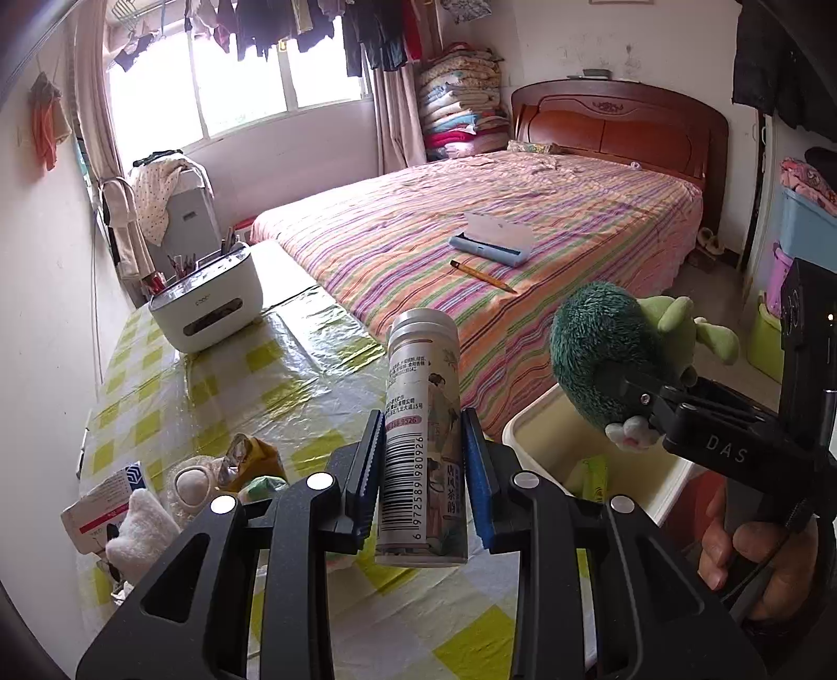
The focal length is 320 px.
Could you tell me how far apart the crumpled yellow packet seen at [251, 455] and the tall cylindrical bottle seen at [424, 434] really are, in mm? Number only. 197
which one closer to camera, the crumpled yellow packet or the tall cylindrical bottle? tall cylindrical bottle
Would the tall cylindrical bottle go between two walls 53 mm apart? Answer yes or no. yes
